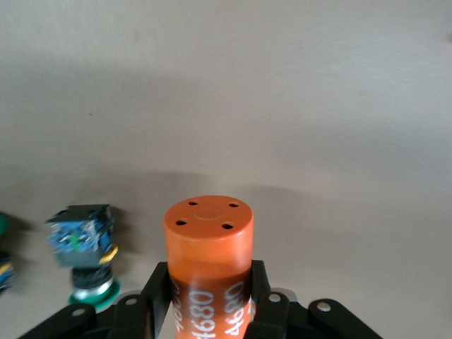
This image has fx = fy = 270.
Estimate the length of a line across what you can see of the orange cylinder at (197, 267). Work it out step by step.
Physical size ≈ 4.0 cm
Edge pixels: (168, 268), (251, 266)
Size in pixels = √((251 − 168)² + (268 − 266)²) = 83 px
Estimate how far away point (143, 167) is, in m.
0.208
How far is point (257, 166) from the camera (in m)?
0.207
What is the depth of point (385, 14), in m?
0.173
